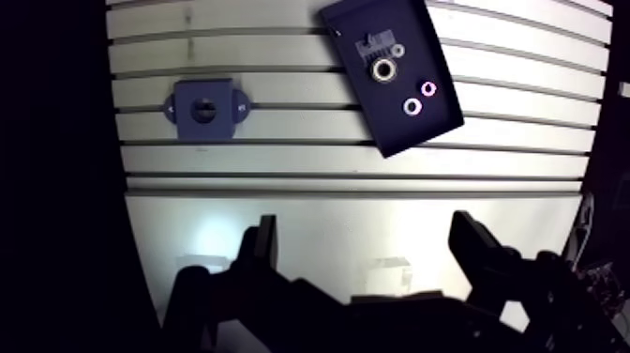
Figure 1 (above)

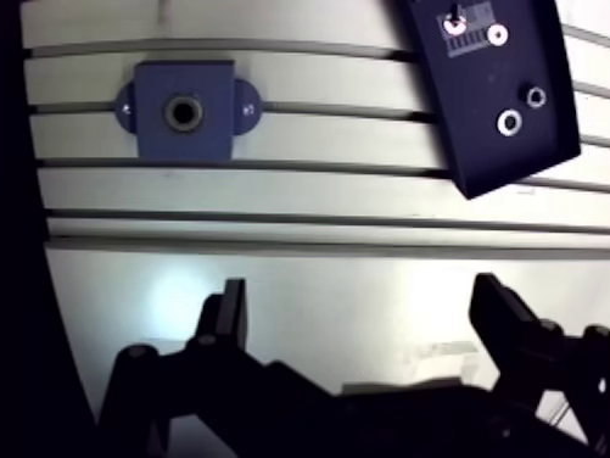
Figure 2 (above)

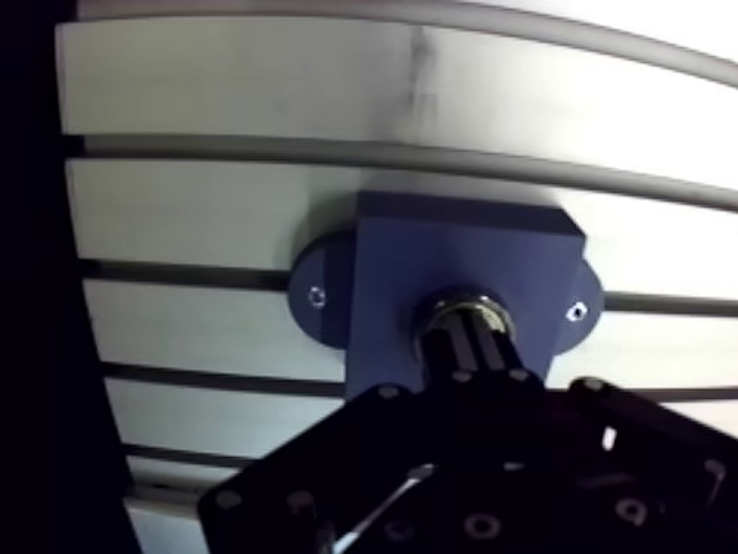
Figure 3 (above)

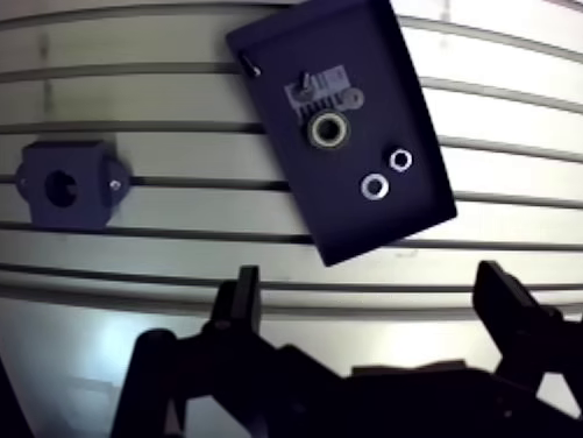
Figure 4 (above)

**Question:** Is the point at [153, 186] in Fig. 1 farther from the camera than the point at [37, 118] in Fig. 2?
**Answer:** yes

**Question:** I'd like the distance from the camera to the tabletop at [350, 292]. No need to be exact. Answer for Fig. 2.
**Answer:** 44 cm

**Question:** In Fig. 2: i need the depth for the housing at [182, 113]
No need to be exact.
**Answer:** 34 cm

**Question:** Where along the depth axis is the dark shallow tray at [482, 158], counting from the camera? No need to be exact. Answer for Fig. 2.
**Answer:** 39 cm

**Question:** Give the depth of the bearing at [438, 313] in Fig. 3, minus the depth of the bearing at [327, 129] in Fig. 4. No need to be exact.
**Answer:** -18 cm

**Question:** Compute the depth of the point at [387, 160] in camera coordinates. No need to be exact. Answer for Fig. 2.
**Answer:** 39 cm

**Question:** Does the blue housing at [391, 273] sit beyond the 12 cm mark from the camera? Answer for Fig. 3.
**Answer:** yes

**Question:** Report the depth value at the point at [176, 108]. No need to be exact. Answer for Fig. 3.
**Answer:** 18 cm

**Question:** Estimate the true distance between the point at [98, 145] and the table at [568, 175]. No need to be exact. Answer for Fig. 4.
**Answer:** 44 cm

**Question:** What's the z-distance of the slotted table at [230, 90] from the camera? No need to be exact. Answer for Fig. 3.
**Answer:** 17 cm

